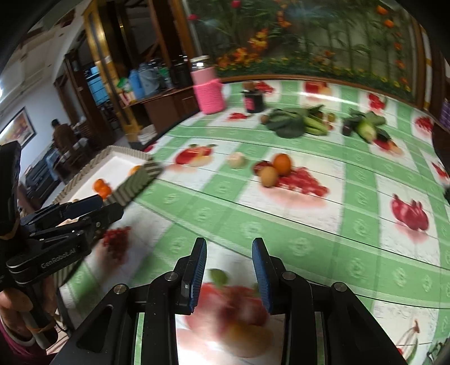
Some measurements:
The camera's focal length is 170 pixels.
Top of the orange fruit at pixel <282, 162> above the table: 1 inch.
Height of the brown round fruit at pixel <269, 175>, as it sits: 1 inch.
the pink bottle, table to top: 7 inches.
